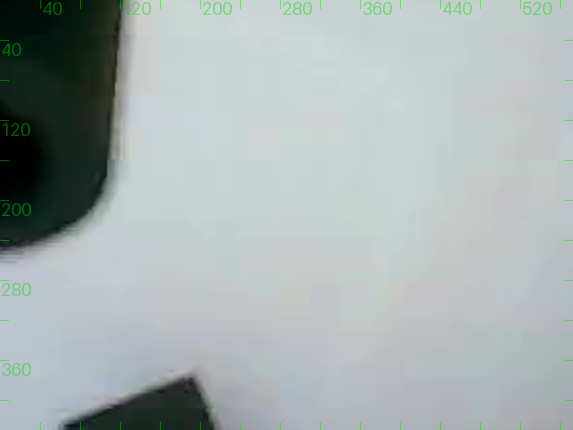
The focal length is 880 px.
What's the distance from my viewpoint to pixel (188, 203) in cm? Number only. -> 26.6
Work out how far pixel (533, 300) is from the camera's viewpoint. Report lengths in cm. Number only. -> 27.7
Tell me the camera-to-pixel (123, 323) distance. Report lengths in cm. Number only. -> 26.3
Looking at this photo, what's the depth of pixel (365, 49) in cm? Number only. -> 27.4
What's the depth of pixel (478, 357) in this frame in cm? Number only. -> 27.4
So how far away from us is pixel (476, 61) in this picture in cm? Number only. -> 27.8
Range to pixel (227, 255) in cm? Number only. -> 26.7
